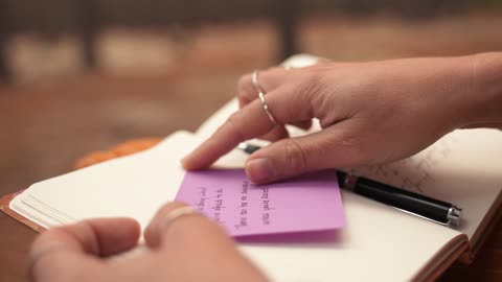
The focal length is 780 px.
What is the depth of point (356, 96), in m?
0.339
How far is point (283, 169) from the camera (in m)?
0.338
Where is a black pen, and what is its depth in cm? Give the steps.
Pixel: (394, 195)
Edges: (240, 145), (459, 218)
Size in pixels = √((459 - 240)² + (218 - 145)²) = 231 px
Actual size ≈ 9.8 cm
Distance = focal length · actual size / size in pixels = 780 · 9.8 / 231 = 33.1 cm
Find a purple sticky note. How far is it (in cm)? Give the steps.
Pixel: (266, 203)
Edges: (178, 194), (341, 209)
Size in pixels = √((341 - 178)² + (209 - 194)²) = 164 px
Actual size ≈ 6.8 cm
Distance = focal length · actual size / size in pixels = 780 · 6.8 / 164 = 32.3 cm
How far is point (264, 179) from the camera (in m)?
0.339
